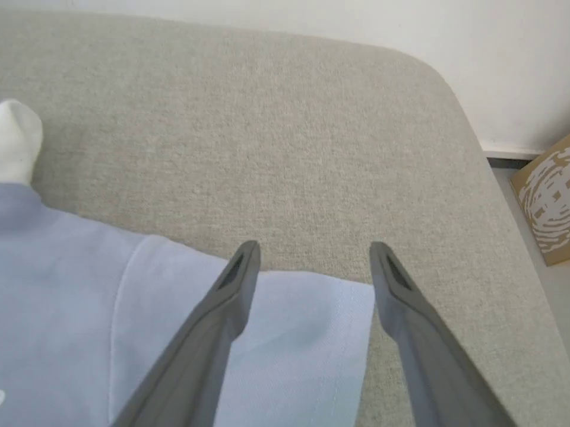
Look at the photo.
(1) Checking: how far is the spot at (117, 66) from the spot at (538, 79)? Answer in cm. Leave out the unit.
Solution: 66.8
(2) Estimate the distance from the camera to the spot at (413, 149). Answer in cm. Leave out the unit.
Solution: 23.8
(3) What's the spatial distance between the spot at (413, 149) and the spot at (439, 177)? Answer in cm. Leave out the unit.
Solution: 3.2
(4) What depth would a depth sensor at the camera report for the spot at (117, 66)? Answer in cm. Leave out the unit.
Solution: 23.5
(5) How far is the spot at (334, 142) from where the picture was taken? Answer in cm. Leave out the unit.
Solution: 22.5
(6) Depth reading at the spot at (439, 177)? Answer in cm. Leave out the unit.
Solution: 22.8
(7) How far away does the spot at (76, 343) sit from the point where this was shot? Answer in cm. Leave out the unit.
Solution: 14.1
